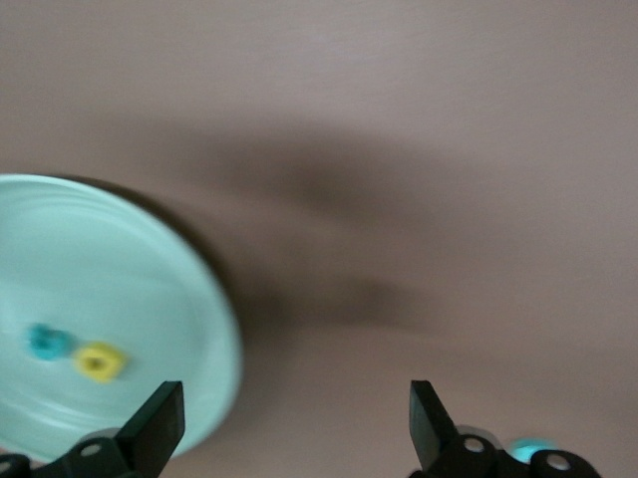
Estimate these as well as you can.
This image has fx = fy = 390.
From the current fingertip position, the pale mint-green plate at (94, 269) is reached by moving 13 centimetres left, 4 centimetres up and 7 centimetres forward.
